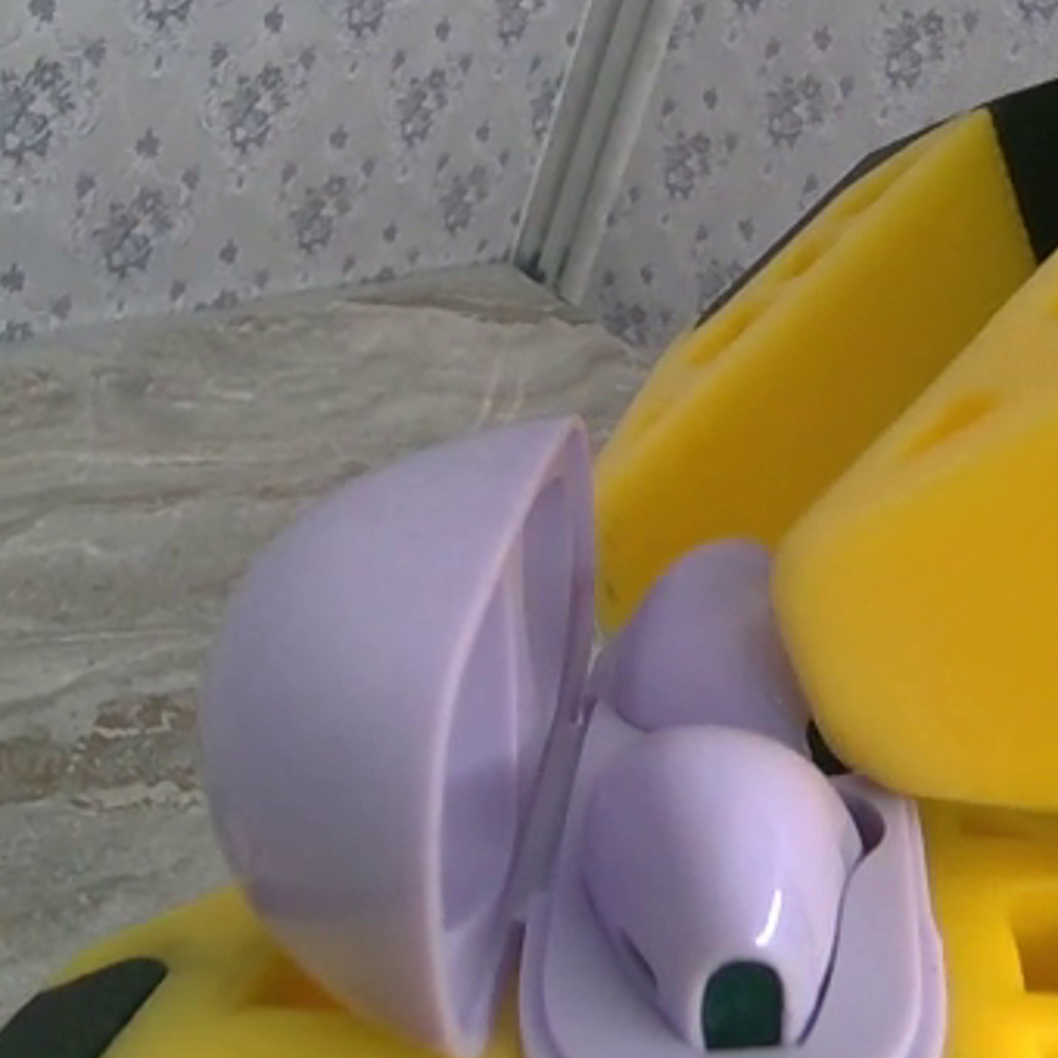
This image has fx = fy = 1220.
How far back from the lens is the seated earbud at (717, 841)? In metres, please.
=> 0.057 m
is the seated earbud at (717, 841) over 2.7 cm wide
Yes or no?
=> no
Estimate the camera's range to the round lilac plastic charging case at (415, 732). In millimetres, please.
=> 54 mm
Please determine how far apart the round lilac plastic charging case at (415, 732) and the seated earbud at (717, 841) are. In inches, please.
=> 0.6 in
